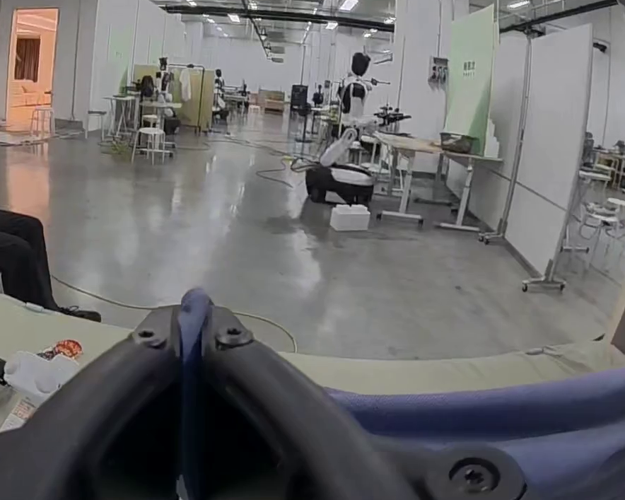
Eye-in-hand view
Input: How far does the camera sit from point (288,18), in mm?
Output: around 6291 millimeters
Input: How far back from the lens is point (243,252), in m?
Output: around 2.798 meters
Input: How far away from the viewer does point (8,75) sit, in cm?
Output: around 500.2 centimeters
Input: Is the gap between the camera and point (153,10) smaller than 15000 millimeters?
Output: yes
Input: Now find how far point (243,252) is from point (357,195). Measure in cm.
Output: around 156.5 centimeters
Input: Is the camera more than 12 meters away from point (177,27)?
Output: no
